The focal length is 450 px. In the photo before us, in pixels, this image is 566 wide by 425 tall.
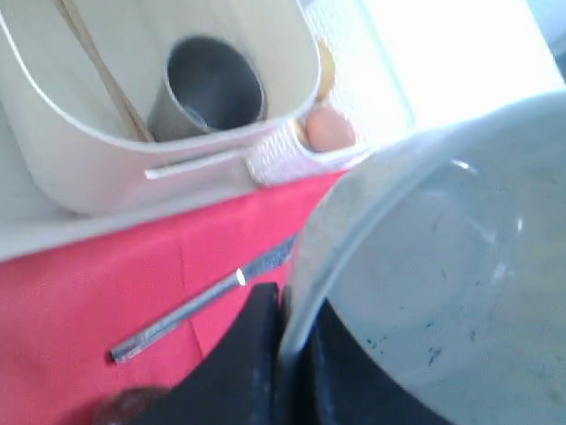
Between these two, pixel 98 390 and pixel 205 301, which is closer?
pixel 98 390

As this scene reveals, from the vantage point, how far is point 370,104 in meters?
0.435

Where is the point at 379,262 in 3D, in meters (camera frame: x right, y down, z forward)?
(0.033, 0.017, 0.158)

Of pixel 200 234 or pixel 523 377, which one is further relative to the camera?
pixel 200 234

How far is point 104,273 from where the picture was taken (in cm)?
31.3

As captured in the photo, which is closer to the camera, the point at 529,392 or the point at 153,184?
the point at 529,392

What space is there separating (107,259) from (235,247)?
0.343ft

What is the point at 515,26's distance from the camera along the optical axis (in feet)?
2.563

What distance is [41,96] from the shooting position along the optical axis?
0.672 feet

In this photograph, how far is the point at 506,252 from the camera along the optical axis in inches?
6.37

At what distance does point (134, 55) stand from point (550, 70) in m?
0.726

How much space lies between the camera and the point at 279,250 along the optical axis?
40.8 cm

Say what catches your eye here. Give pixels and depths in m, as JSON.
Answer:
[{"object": "steel cup", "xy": [214, 86], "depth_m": 0.363}, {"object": "chopsticks", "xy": [98, 63], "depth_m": 0.373}]

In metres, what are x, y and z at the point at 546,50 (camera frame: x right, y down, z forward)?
(0.471, -0.290, 0.810)

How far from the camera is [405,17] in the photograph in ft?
2.000

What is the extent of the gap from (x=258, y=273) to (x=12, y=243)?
0.599 ft

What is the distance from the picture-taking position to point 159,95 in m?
0.330

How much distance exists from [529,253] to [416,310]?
43mm
